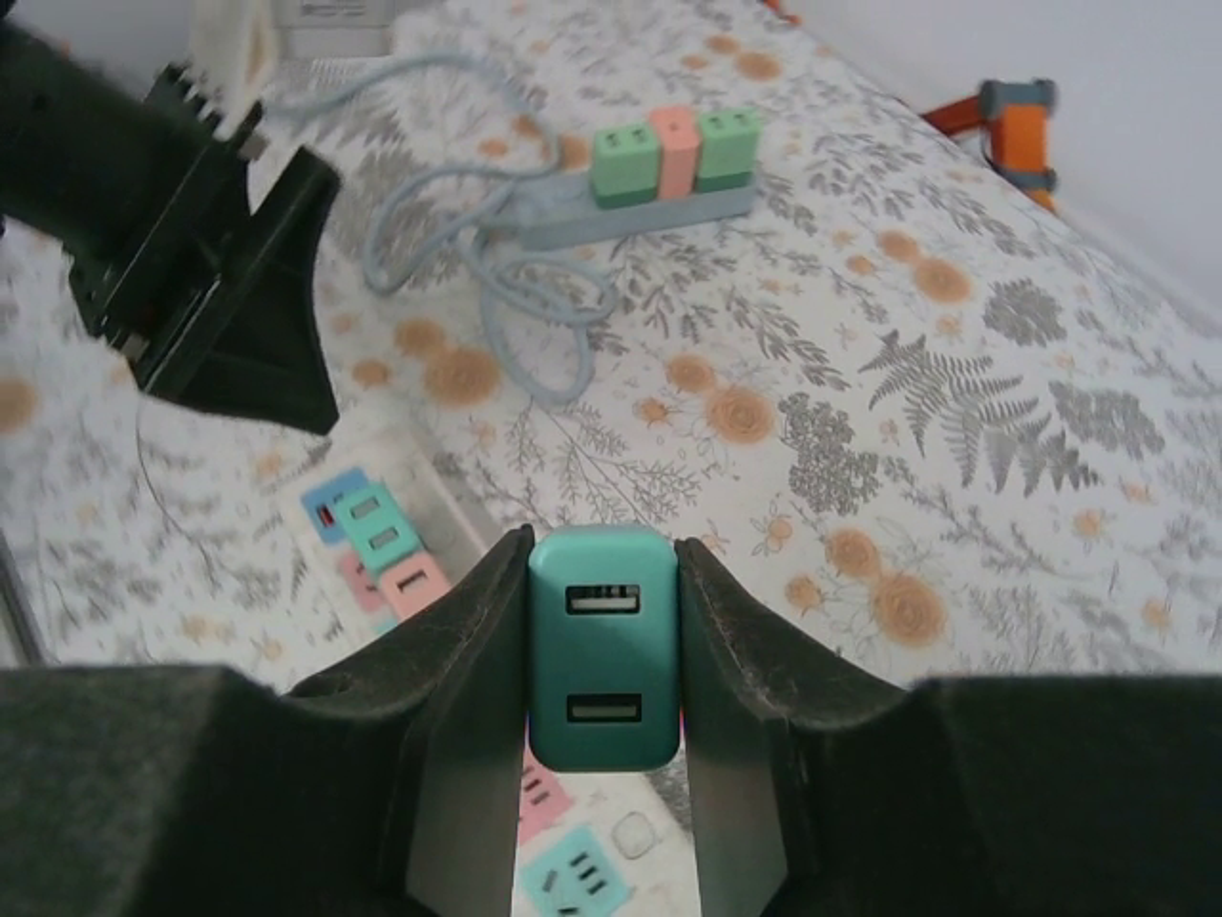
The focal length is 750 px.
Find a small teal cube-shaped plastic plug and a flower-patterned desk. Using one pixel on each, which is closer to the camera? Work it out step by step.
Small teal cube-shaped plastic plug: pixel (604, 658), depth ≈ 11.9 cm
Flower-patterned desk: pixel (993, 384), depth ≈ 48.7 cm
Comparison: 11.9 < 48.7
Closer to the camera: small teal cube-shaped plastic plug
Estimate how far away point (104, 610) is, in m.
0.381
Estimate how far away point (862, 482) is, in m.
0.444
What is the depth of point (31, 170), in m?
0.225
